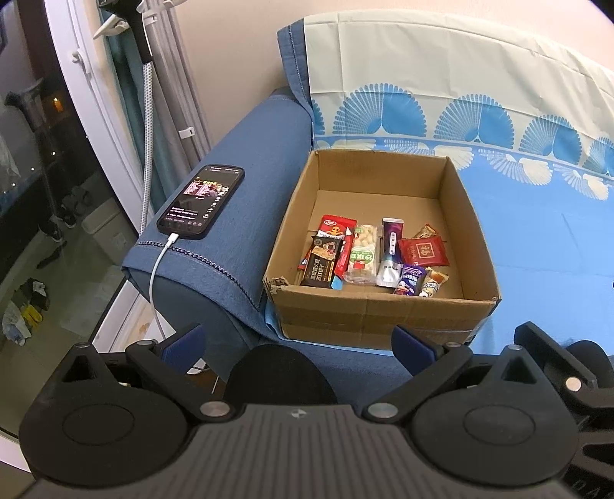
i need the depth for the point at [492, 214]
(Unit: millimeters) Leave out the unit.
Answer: 551
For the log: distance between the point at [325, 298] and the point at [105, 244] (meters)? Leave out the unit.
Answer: 1.287
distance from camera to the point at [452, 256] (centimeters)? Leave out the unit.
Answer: 45.3
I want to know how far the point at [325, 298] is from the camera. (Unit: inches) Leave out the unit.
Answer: 12.5
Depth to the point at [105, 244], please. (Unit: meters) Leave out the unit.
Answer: 1.151
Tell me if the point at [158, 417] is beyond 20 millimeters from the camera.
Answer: yes
